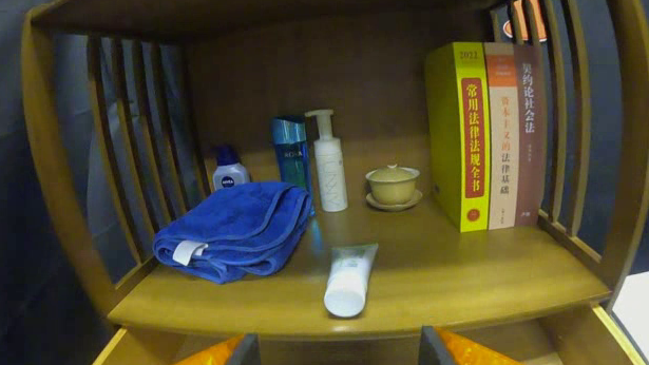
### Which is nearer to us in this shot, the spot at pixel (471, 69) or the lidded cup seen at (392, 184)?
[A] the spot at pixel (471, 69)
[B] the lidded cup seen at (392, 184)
A

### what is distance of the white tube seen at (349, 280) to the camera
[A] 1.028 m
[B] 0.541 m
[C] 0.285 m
C

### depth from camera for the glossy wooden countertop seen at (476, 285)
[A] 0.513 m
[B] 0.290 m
B

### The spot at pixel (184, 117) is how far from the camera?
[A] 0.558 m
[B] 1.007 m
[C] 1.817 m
A

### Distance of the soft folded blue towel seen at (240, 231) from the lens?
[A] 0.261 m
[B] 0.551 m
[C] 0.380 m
C

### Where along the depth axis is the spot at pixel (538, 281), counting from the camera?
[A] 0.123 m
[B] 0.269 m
B

